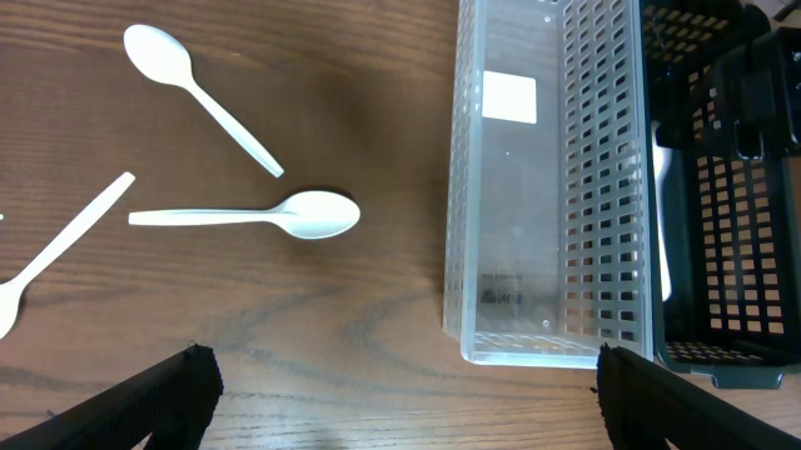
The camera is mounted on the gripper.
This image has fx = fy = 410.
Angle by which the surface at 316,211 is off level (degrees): 7
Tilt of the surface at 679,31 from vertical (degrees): 5
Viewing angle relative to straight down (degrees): 14
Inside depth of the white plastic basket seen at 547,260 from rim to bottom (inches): 3.6
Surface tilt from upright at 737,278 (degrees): 4
